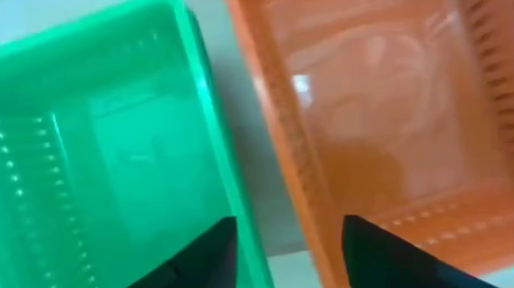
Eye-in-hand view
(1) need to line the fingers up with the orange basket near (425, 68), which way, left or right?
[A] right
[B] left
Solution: A
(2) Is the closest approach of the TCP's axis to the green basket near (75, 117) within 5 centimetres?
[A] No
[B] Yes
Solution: A
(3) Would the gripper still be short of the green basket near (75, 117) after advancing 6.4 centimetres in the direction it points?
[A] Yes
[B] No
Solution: A
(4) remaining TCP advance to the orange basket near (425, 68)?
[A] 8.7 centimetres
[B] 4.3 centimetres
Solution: A
